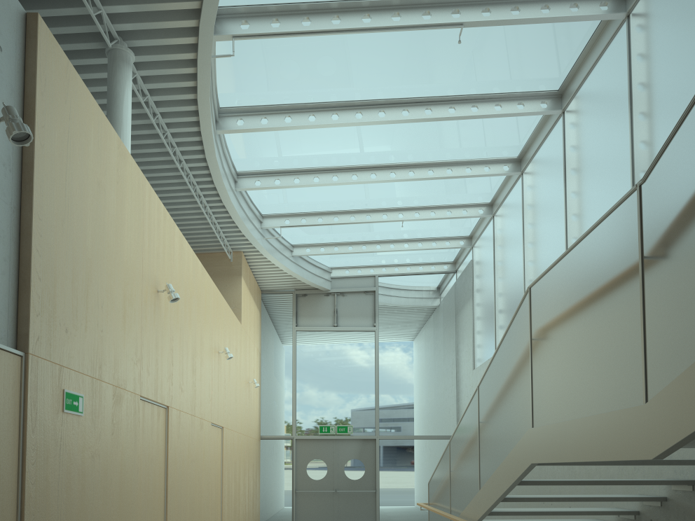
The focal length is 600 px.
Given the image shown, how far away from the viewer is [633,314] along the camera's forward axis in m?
2.78

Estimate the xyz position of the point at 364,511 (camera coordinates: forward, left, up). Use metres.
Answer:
(13.08, -0.40, -5.76)

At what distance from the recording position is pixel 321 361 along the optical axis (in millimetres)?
14231

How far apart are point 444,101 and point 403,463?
823cm

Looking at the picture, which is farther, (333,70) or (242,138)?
(242,138)

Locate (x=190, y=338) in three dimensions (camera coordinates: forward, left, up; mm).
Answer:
(7354, 1930, -933)

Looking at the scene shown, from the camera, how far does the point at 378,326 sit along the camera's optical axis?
47.7 ft

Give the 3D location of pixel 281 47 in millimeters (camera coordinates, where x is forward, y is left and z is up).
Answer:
(7347, 703, 2190)

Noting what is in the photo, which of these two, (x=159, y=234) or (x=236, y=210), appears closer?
(x=159, y=234)

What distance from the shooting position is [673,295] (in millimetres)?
2473

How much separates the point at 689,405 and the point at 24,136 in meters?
3.41

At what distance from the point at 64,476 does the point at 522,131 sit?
787cm

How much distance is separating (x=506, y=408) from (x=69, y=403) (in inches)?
127

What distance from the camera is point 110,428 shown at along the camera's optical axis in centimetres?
454

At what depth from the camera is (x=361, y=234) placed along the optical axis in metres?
12.9

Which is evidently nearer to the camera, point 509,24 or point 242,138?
point 509,24

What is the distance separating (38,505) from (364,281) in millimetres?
11858

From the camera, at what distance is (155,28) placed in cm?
615

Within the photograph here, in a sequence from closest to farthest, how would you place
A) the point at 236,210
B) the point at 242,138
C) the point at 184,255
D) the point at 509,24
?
the point at 509,24 → the point at 184,255 → the point at 242,138 → the point at 236,210

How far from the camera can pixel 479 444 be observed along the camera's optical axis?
5413 mm

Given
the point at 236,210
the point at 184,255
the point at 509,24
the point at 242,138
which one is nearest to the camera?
the point at 509,24

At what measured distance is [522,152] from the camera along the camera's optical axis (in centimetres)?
999

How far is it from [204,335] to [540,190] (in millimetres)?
5218
